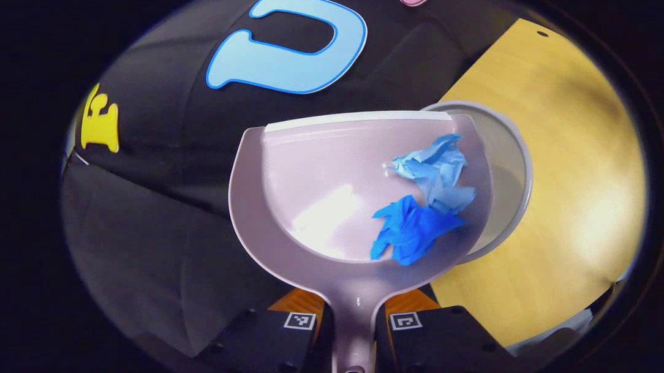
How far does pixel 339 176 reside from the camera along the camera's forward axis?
0.493 ft

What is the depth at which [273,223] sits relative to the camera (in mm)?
150

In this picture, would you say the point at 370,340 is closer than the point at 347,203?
Yes

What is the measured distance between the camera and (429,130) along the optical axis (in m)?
0.14

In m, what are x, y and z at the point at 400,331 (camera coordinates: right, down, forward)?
(0.026, 0.067, 0.055)

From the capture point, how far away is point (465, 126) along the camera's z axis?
0.13m

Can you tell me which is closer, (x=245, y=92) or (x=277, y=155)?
(x=277, y=155)

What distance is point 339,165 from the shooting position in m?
0.15

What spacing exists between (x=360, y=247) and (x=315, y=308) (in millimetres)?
64

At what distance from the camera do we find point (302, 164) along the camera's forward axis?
0.507ft

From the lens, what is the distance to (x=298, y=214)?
0.504ft

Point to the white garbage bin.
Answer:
(509, 176)

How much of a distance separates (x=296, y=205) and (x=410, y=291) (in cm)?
11.0

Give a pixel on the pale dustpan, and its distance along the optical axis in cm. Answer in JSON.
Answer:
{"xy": [323, 188], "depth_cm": 15.2}

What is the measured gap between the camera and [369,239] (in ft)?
0.45

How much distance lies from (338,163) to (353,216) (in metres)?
0.05

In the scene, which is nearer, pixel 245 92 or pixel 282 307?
pixel 282 307

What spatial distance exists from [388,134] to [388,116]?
0.02 meters

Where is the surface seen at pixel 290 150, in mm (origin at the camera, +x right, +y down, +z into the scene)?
(-35, -33, 156)
